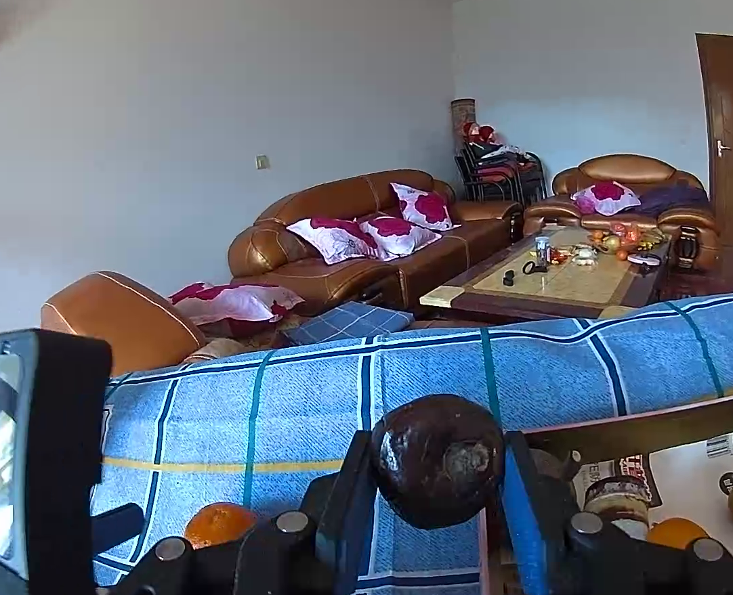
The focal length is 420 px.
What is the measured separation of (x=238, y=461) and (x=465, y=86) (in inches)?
183.81

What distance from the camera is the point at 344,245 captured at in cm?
218.8

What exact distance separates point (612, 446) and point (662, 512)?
0.048 meters

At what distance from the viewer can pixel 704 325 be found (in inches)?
8.82

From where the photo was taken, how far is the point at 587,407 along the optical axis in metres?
0.215

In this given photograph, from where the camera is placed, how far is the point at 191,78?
213.8cm

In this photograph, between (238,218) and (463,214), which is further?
(463,214)

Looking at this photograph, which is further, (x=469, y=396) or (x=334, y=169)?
(x=334, y=169)

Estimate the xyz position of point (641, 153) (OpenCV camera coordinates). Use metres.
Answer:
(2.537, -1.453, 3.164)

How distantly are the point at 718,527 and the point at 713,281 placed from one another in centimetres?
301.3

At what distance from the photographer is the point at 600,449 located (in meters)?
0.187

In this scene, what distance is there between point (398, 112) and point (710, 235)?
2799 mm

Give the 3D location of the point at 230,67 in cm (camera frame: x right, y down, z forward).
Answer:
(-93.6, -149.8, 232.3)

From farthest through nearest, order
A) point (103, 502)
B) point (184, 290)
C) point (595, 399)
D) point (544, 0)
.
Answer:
point (544, 0), point (184, 290), point (103, 502), point (595, 399)

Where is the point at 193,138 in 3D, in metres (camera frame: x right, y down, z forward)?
(-1.060, -0.954, 2.219)

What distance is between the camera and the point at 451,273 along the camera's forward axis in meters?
2.452

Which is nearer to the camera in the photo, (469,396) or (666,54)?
(469,396)

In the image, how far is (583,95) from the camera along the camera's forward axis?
3347 millimetres

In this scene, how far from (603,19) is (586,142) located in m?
1.371

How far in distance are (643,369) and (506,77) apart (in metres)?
4.438

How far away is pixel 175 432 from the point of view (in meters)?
0.269

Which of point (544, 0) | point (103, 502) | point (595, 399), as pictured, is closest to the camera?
point (595, 399)

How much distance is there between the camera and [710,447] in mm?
173
